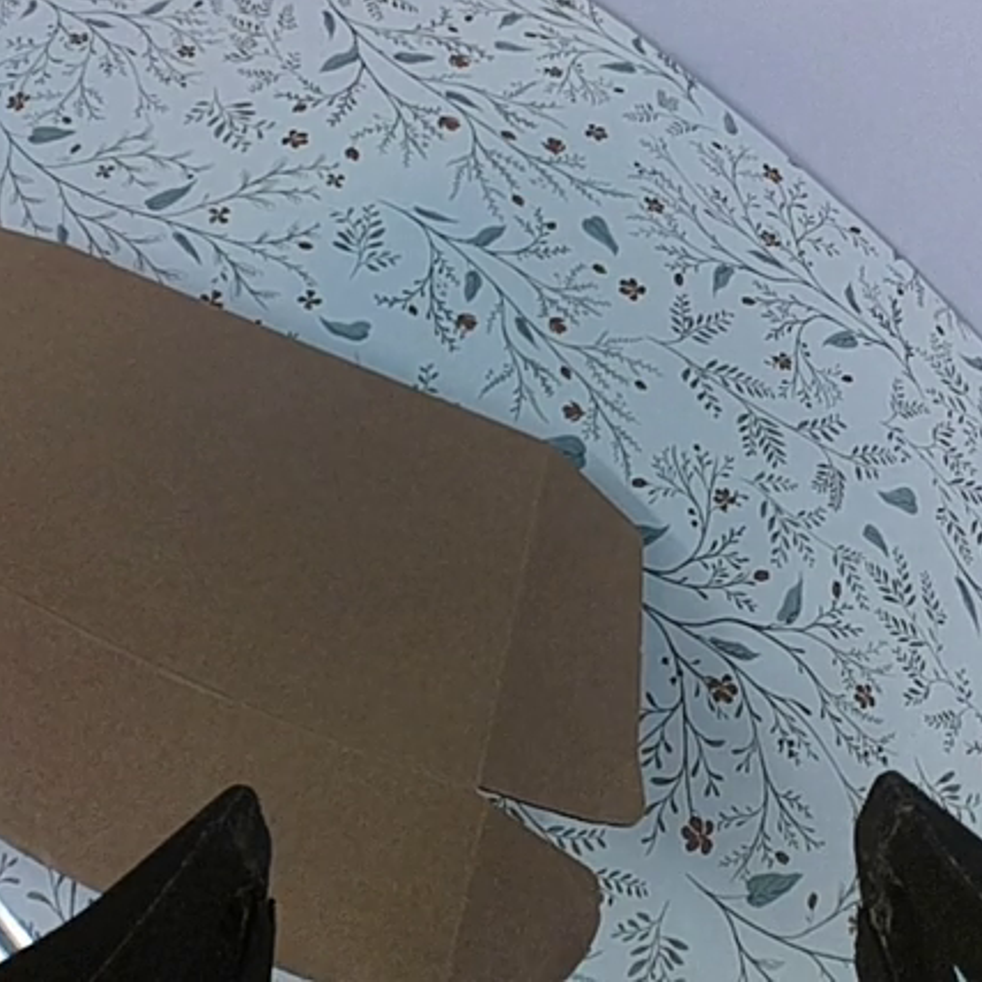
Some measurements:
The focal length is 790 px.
How much further along its pointing direction must the tool tip go to reach the level of the cardboard at [148, 555]? Roughly is fine.
=> 123 mm.
How far to the left or right of where the gripper is pointing is the cardboard at [148, 555]? Roughly is fine.
=> Left 128 mm.
